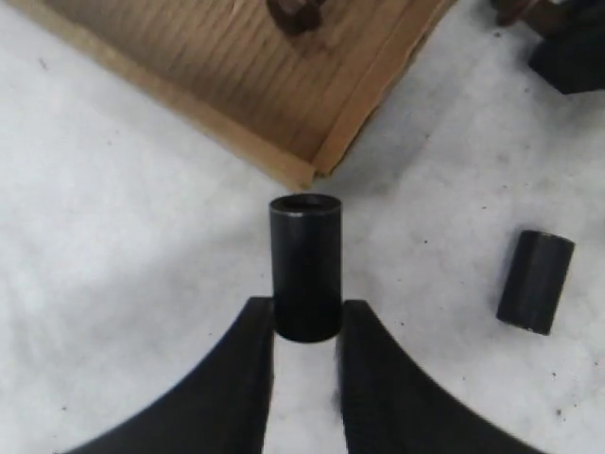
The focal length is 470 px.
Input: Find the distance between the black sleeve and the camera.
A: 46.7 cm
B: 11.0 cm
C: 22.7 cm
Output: B
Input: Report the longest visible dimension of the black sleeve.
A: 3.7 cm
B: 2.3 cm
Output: A
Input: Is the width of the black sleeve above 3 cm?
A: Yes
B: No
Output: B
